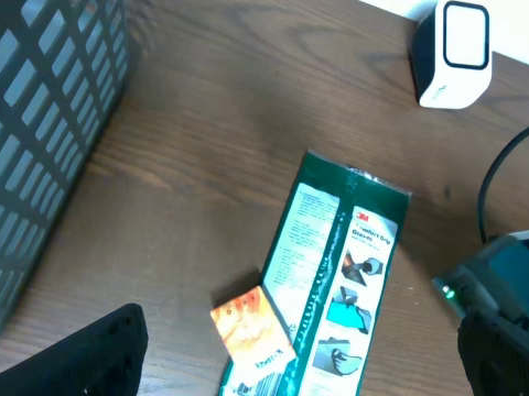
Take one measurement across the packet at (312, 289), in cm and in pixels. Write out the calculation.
Real size ≈ 13.6 cm
Endpoints: (262, 272), (377, 313)
Apparent size = √((377 − 262)² + (313 − 272)²) = 122 px
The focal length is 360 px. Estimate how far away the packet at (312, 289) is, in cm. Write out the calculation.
Depth = focal length × real size ÷ apparent size = 360 × 13.6 ÷ 122 = 40.1 cm
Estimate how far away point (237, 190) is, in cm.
40.2
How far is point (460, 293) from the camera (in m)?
0.25
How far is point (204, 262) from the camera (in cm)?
37.2
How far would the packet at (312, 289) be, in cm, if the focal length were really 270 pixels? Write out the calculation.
Depth = focal length × real size ÷ apparent size = 270 × 13.6 ÷ 122 = 30.1 cm
